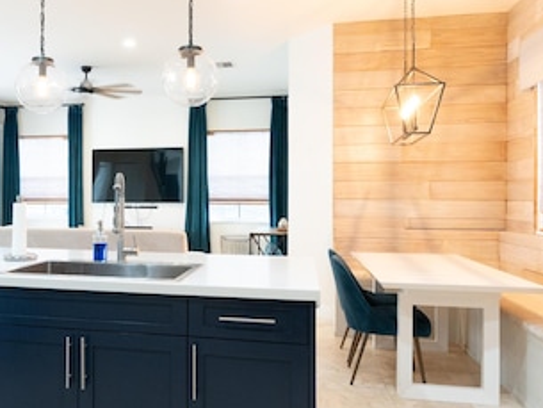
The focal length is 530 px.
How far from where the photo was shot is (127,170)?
7583 mm

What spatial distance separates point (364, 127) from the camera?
4713 millimetres

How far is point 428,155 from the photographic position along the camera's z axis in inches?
184

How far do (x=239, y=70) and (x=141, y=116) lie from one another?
2106 mm

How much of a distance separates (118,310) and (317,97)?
3250 mm

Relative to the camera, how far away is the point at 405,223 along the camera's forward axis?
15.4ft

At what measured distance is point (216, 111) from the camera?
7.69m

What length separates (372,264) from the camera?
3.84 m

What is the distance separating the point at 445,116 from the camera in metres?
4.66

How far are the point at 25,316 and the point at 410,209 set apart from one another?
3.46m

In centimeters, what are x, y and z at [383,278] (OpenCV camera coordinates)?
(61, 43, 322)

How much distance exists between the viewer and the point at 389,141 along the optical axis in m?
4.69

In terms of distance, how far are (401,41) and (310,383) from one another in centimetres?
355

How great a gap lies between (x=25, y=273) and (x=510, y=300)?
3172 millimetres

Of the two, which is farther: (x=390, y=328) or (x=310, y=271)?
(x=390, y=328)

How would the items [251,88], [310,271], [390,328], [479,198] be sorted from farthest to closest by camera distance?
[251,88], [479,198], [390,328], [310,271]

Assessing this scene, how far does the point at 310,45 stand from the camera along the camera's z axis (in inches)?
190

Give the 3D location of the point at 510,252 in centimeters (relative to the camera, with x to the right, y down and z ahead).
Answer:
(177, 36, 448)

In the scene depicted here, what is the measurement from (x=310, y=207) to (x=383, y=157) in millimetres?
731

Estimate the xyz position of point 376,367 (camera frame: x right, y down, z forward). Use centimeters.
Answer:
(69, 114, 391)

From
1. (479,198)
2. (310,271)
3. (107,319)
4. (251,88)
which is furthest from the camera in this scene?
(251,88)

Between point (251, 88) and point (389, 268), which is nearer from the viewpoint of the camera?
point (389, 268)
